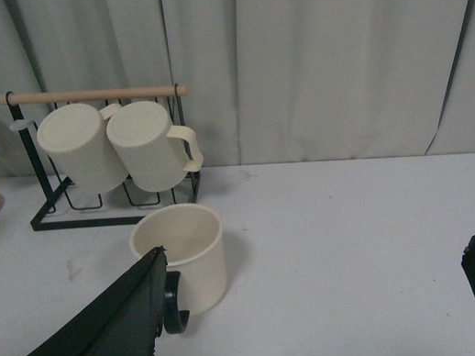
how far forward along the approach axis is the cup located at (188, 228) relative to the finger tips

About 261 mm

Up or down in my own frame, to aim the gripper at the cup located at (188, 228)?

Down

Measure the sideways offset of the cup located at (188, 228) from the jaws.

Left 107 mm

